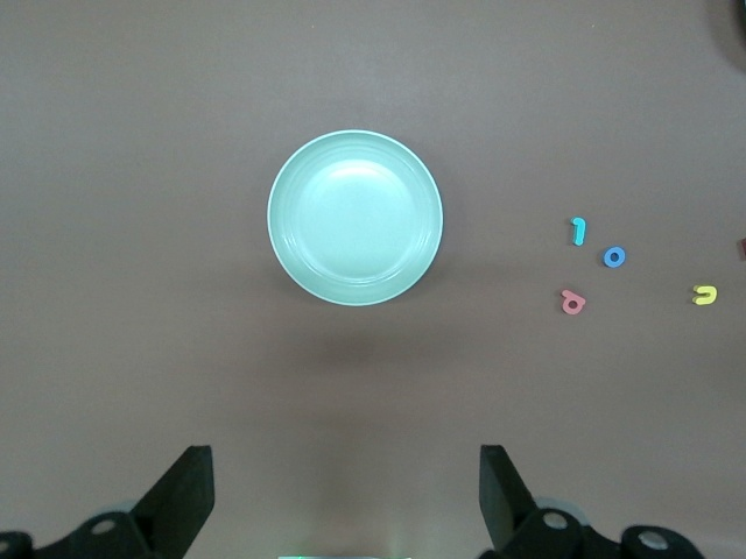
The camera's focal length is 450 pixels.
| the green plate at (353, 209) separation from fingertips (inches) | 15.4 |
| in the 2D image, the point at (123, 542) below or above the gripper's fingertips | below |
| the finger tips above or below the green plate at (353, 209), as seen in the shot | below |
